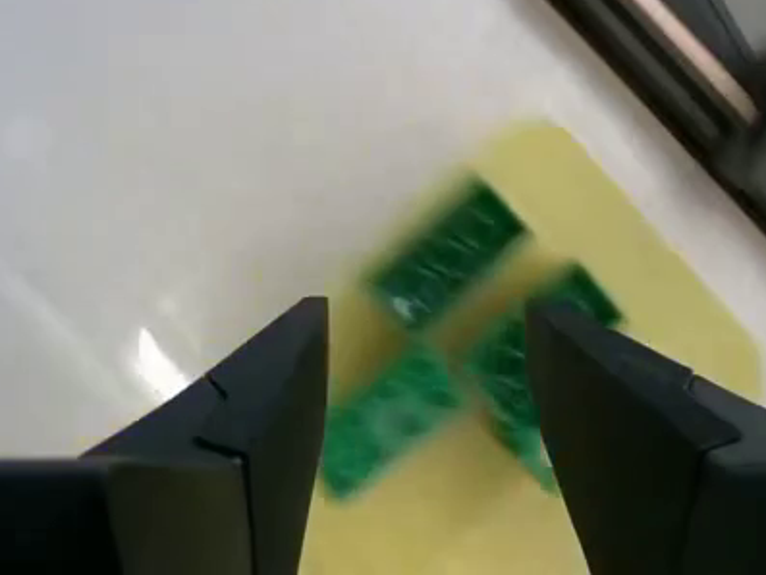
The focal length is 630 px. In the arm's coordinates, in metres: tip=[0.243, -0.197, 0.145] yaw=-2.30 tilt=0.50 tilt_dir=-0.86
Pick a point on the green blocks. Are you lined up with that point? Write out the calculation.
Green blocks: pixel (435, 257)
Going straight down, the gripper lands at: (391, 317)
Error right in the picture ≈ 0.015 m
Error up in the picture ≈ 0.020 m
Picture right, in the arm's axes = (cos(yaw), sin(yaw)) = (cos(-2.30), sin(-2.30)) = (-0.666, -0.746)
Picture up, in the arm's axes = (-sin(yaw), cos(yaw)) = (0.746, -0.666)
Move = error right × picture right + error up × picture up = 0.015 × (-0.666, -0.746) + 0.020 × (0.746, -0.666) = (0.005, -0.025) m
Goal = tip + move = (0.243, -0.197) + (0.005, -0.025) = (0.248, -0.222) m
Length of the move = √(0.005² + (-0.025)²) = 0.025 m
Lined up (within 0.02 m)? 0.025 ≥ 0.02, so no
